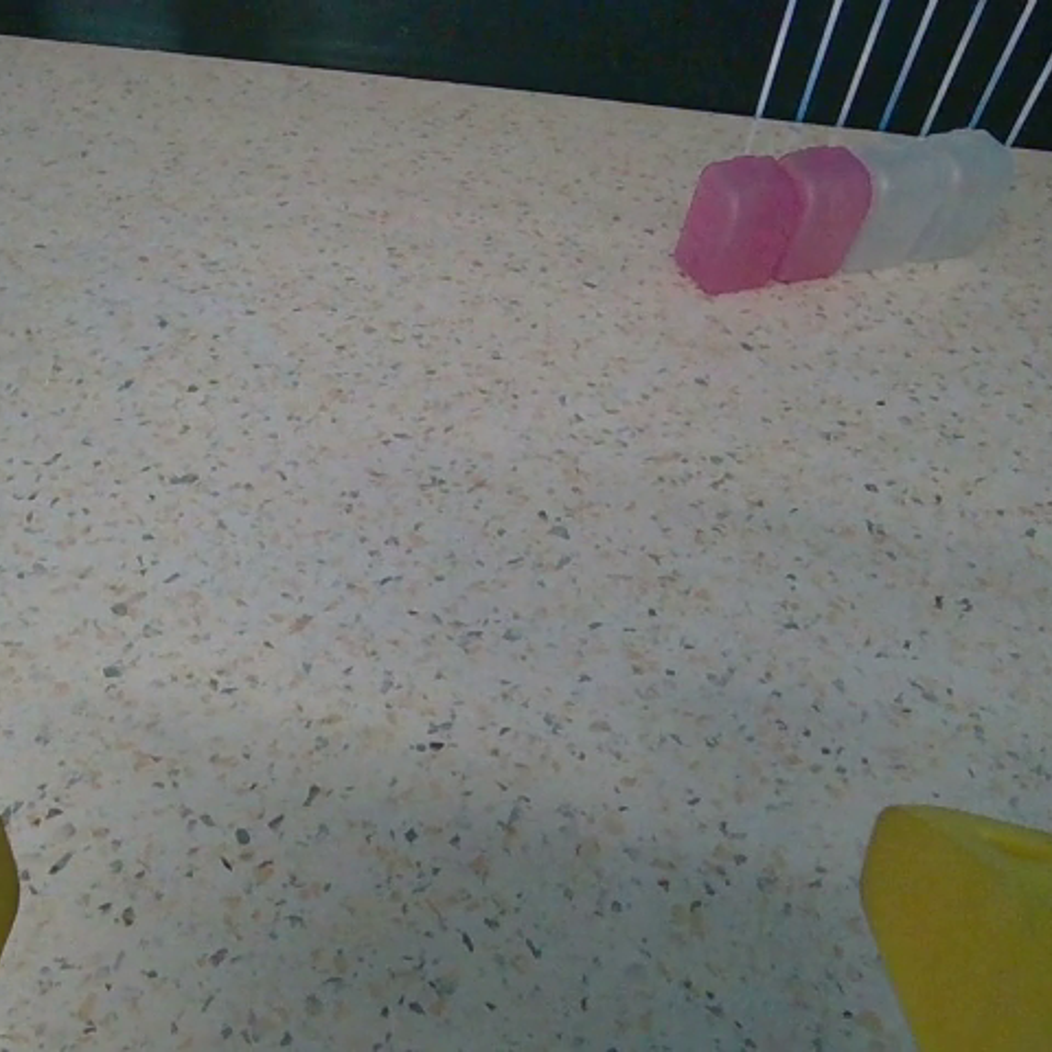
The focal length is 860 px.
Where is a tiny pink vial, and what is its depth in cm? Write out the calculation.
Position in the image: (744, 213)
Edge pixels: (689, 208), (788, 242)
Apparent span = sqrt((788 - 689)^2 + (242 - 208)^2) = 105 px
Real span: about 3.5 cm
Depth = focal length * real span / apparent span = 860 * 3.5 / 105 = 28.7 cm
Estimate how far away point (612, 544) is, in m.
0.221
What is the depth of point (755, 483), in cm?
23.7
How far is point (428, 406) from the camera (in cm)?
25.5
